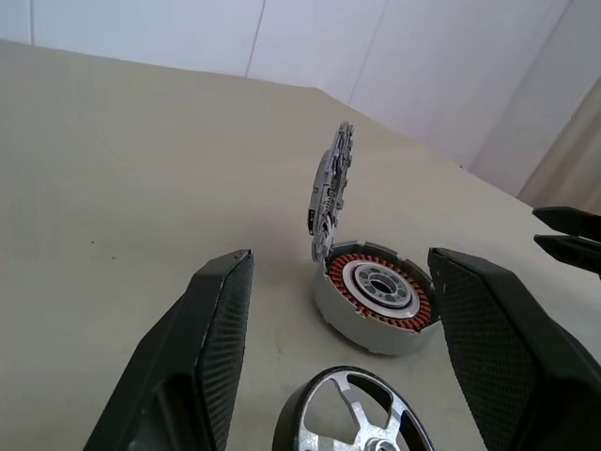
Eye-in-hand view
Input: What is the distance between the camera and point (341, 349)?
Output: 22.7 centimeters
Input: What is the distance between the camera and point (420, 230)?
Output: 39.6 centimeters
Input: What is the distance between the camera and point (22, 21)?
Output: 44.4 centimeters
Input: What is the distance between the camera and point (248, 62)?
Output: 71.1 centimeters
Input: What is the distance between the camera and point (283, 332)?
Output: 22.3 centimeters
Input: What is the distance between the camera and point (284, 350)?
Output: 21.1 centimeters
